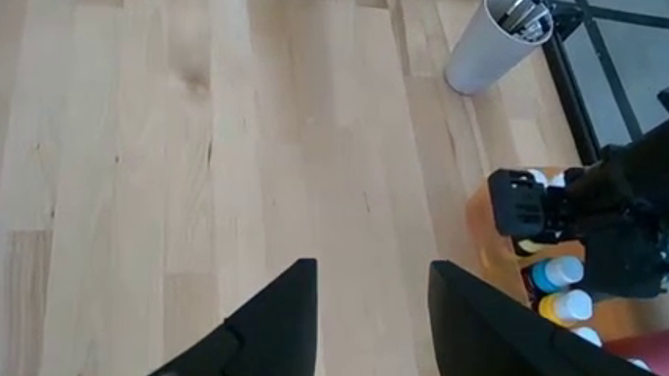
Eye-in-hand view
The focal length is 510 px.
Measured in 3D, the distance from the spot at pixel [582, 3] to the spot at pixel [458, 336] is 103.5 inches.
The Euclidean distance from the spot at pixel [447, 107] to the spot at pixel [661, 342] measures 13.5 inches.
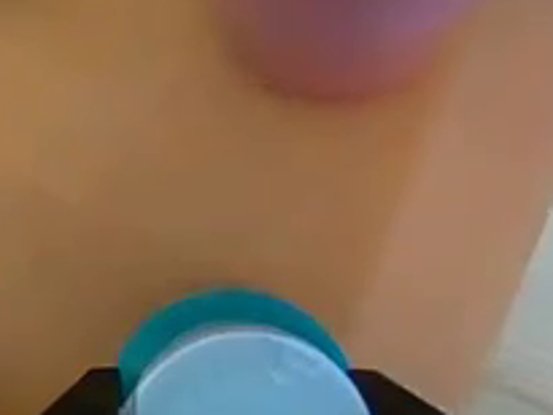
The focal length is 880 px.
Measured in 3D, the distance from the spot at pixel [376, 268] to the spot at pixel [31, 225] is 3.0 inches.
The Euclidean distance from the spot at pixel [214, 351] to the spot at pixel [335, 305] measures 4.1 inches.
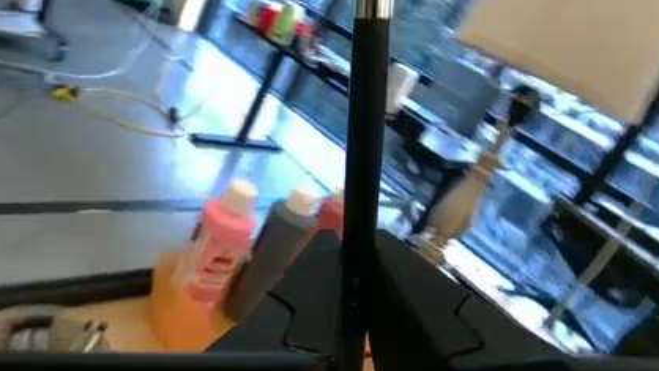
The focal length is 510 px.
Measured in 3D, the distance from the spot at pixel [177, 231] to the spot at pixel [380, 71] is 85.8 inches.
The Euclidean distance from the spot at pixel [150, 104] to the spot at pixel [87, 215] measures 53.8 inches.
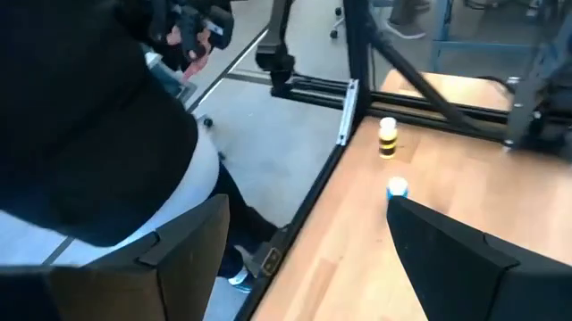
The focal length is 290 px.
Measured in 3D, the distance from the spot at pixel [191, 101] to the spot at pixel [370, 243] is 87.3 inches.
The Euclidean distance from the spot at pixel [47, 132] to the spot at pixel [366, 166] measures 22.0 inches.
